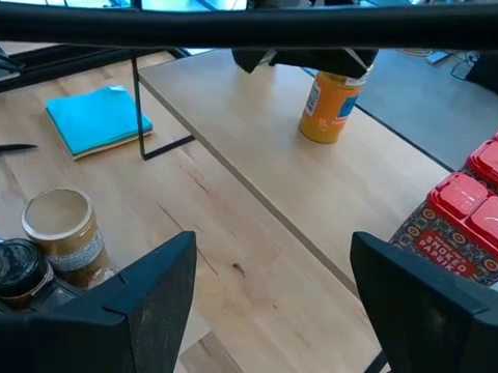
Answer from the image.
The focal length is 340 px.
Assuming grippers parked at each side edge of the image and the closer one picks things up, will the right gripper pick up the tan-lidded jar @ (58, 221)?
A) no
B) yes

A)

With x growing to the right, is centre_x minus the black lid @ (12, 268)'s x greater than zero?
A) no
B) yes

B)

